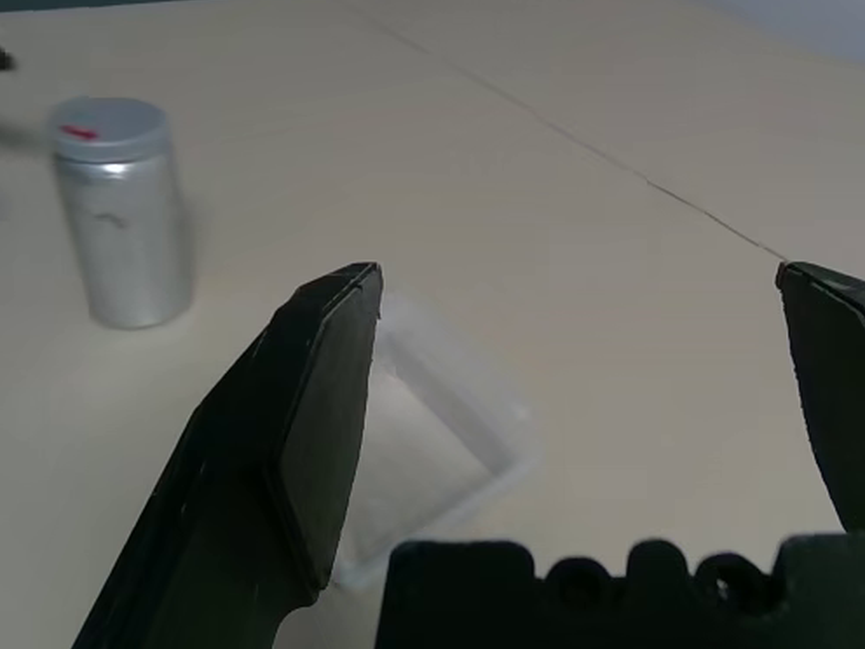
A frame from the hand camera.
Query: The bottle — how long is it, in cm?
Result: 12.6
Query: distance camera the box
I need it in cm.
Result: 35.7
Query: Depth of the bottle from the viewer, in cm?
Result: 34.1
